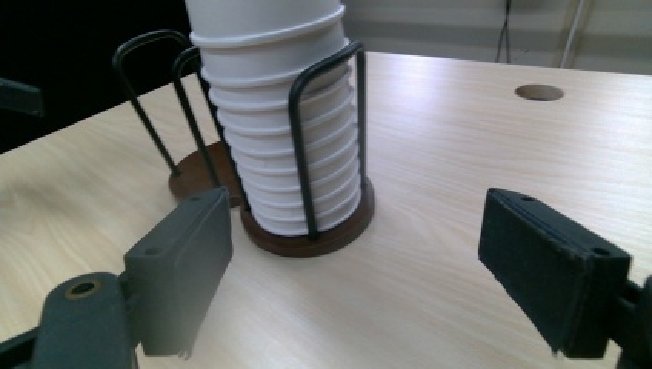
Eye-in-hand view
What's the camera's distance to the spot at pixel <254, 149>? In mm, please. 193
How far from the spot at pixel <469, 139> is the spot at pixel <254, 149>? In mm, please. 223
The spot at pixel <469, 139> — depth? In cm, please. 32.2
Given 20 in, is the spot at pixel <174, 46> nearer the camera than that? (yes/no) No.
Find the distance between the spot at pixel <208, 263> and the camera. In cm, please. 8.1
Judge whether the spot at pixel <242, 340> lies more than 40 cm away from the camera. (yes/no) No.
